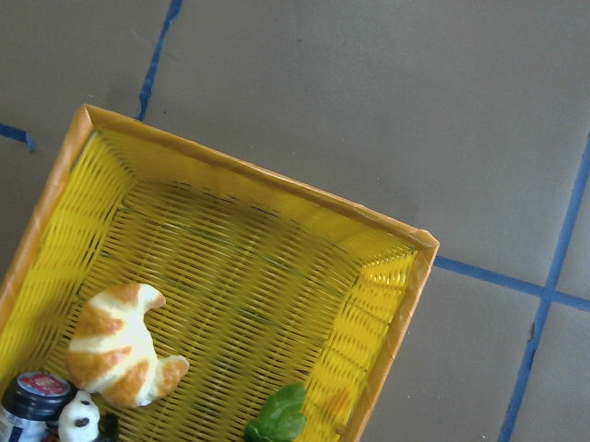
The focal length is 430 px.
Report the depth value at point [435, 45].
39.0 centimetres
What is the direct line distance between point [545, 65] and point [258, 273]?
32.6 centimetres
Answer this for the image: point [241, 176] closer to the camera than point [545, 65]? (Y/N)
Y
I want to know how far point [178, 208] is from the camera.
36.8 centimetres
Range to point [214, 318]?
36.6 centimetres
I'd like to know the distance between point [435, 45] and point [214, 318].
31.6 centimetres
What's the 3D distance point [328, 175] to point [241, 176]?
9.6 centimetres
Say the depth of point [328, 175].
38.4 centimetres
